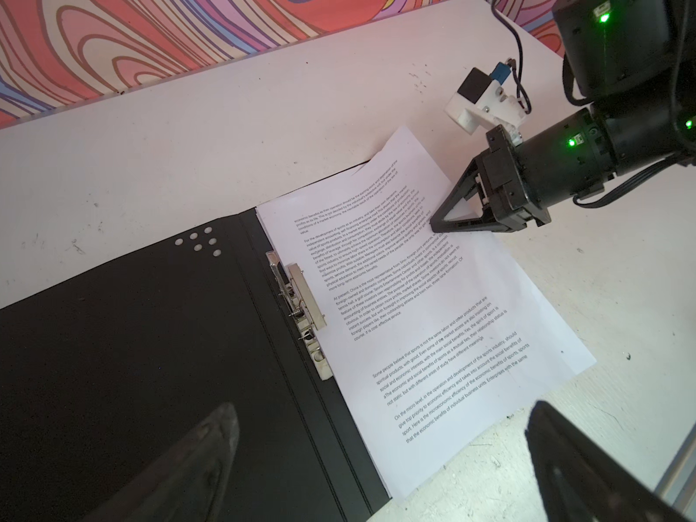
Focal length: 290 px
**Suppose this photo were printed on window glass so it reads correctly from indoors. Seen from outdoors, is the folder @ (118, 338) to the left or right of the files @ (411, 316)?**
Right

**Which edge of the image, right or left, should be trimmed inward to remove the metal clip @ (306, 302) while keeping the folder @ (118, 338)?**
Right

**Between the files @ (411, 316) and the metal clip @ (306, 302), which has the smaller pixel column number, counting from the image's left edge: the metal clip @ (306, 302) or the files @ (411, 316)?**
The metal clip

